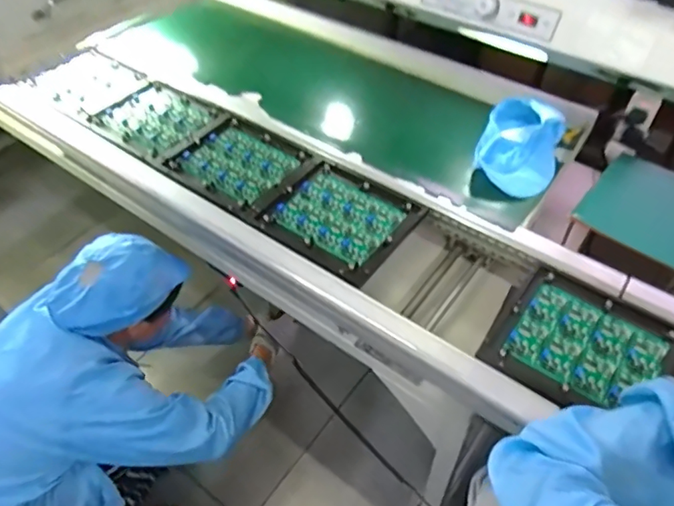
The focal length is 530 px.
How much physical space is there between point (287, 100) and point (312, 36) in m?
0.179

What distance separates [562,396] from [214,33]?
1042 mm

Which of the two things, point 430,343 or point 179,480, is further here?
point 179,480

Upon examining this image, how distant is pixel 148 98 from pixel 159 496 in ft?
3.005

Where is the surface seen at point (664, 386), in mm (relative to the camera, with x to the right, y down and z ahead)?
(391, 159, 626)

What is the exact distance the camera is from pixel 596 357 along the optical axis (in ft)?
2.516

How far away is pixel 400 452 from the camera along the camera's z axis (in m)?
1.378

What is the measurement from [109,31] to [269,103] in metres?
0.442

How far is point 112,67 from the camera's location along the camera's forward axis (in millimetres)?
1176

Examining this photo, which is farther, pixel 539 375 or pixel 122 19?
pixel 122 19

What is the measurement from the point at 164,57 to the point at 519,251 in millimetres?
886

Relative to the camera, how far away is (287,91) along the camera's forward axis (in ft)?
4.619

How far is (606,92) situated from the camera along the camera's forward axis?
5.544 feet

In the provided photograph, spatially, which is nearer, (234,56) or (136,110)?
(136,110)

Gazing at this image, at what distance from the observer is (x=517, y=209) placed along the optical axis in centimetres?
96.2

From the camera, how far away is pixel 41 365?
92.4 centimetres

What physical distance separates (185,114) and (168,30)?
0.653 feet

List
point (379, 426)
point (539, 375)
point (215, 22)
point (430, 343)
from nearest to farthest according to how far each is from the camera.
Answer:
point (539, 375)
point (430, 343)
point (215, 22)
point (379, 426)

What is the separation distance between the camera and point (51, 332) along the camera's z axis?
3.047 feet

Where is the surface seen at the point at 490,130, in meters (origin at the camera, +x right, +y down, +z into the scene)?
(0.297, -0.236, 1.021)

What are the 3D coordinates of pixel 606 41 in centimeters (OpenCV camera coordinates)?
(40.7, -32.0, 79.5)

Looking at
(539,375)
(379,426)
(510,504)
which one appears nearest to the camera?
(510,504)

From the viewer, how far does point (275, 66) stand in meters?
1.351
